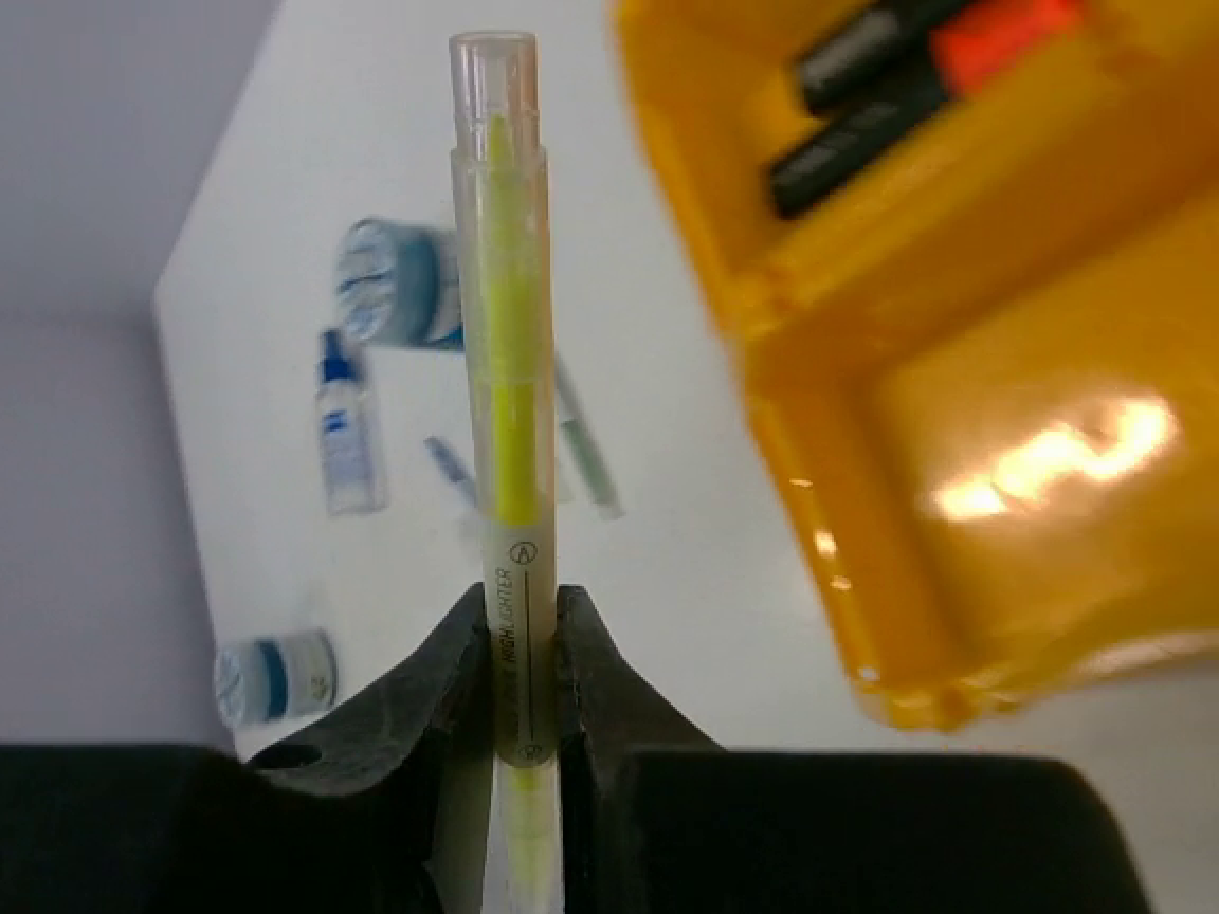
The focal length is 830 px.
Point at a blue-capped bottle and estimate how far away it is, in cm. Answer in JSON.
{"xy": [341, 407], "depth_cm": 54.9}
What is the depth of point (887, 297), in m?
0.228
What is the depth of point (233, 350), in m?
0.746
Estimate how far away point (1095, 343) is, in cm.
23.7
